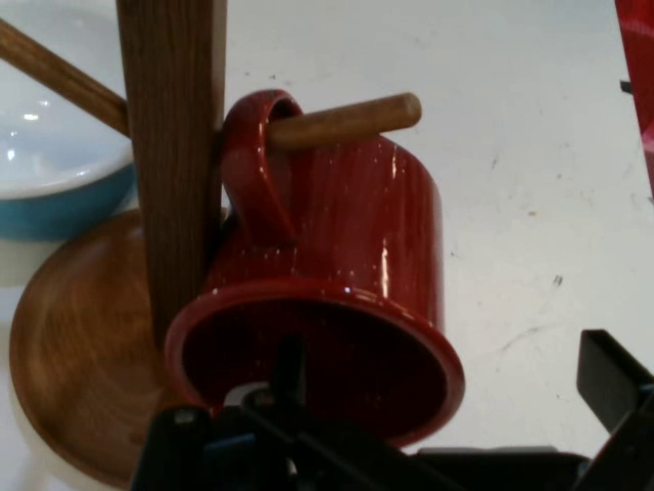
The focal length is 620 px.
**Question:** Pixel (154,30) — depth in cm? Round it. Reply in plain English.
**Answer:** The depth of pixel (154,30) is 14cm.

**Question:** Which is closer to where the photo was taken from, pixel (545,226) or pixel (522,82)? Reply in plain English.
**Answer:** Measured from the camera, the closer of pixel (545,226) and pixel (522,82) is pixel (545,226).

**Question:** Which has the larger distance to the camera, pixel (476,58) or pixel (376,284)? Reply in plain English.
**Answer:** Of pixel (476,58) and pixel (376,284), the one sitting further away is pixel (476,58).

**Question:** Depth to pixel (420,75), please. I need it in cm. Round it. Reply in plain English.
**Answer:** The camera is separated from pixel (420,75) by 47cm.

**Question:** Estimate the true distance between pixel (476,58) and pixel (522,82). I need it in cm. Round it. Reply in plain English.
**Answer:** Measured point to point, pixel (476,58) and pixel (522,82) are 4cm apart.

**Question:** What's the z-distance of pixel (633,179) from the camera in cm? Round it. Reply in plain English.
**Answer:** The distance from the camera to pixel (633,179) is 43cm.

